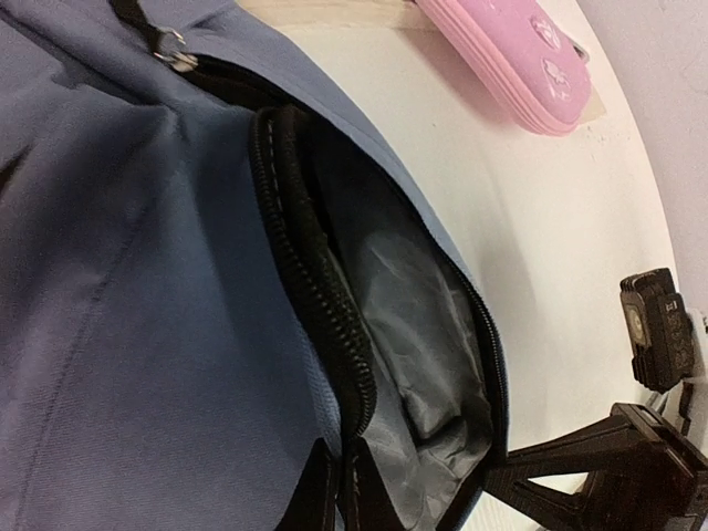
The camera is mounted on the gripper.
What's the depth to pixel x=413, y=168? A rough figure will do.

21 cm

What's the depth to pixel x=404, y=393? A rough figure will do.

15 cm

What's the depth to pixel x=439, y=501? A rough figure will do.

15 cm

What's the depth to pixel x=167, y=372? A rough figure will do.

14 cm

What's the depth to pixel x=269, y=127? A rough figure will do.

12 cm

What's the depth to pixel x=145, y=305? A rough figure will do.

14 cm

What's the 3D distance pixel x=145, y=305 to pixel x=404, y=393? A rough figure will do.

12 cm

